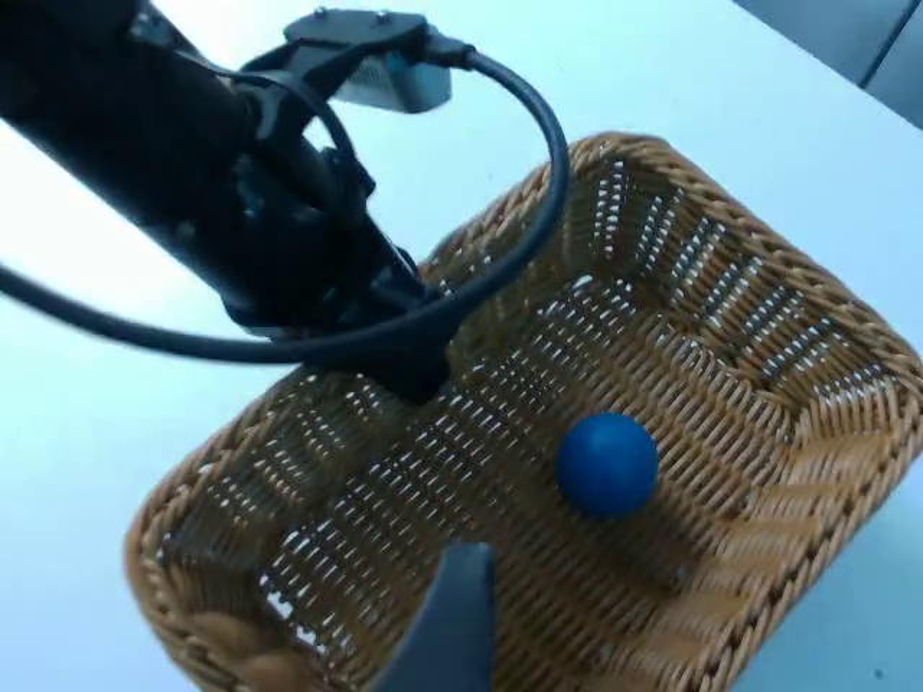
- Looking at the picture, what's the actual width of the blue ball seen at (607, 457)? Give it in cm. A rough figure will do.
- 5 cm
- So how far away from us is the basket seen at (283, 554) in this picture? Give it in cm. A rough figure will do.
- 42 cm
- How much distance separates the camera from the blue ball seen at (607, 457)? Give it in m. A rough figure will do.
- 0.41 m
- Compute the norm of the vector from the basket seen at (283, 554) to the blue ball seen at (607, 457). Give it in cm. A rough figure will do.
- 16 cm
